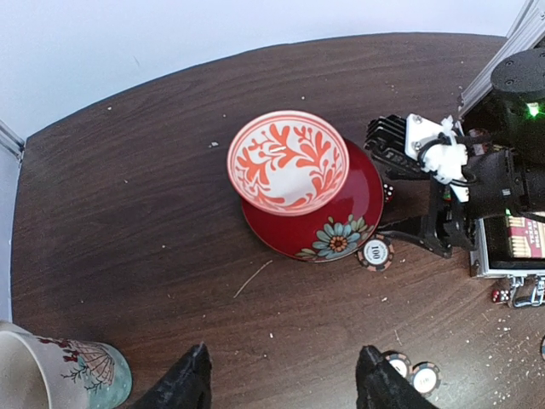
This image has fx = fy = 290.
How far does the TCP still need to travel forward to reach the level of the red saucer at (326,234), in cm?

19.7

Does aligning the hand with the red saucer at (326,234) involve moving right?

yes

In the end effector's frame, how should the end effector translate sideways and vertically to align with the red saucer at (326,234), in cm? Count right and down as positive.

(4.6, 5.6)

